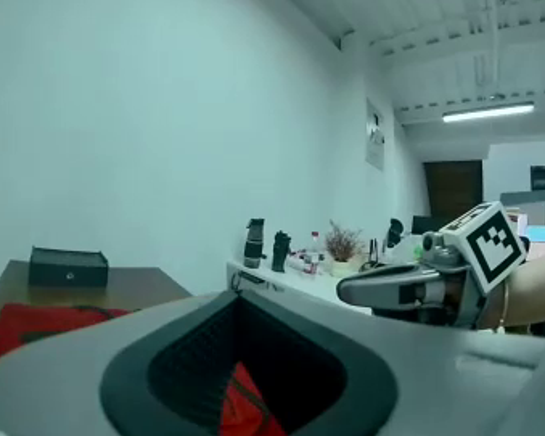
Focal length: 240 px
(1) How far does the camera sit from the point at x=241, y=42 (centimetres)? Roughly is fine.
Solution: 115
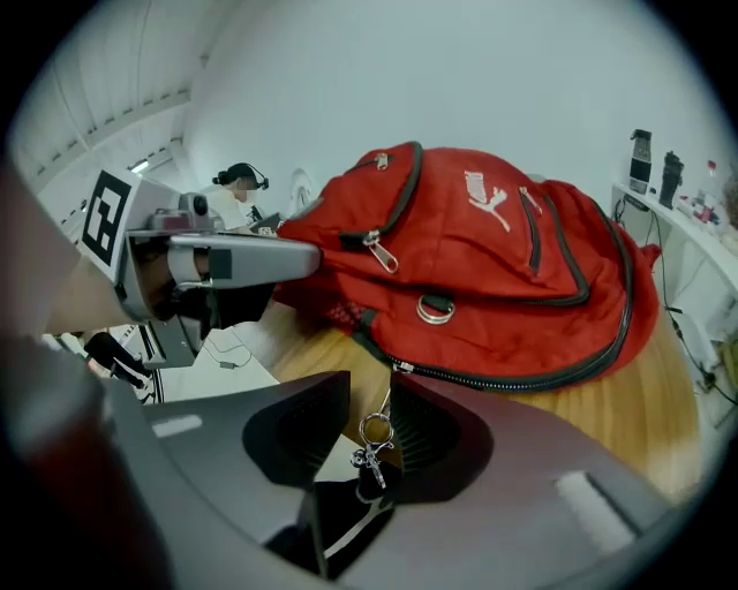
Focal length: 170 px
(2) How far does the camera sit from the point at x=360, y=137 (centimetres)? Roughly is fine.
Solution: 76
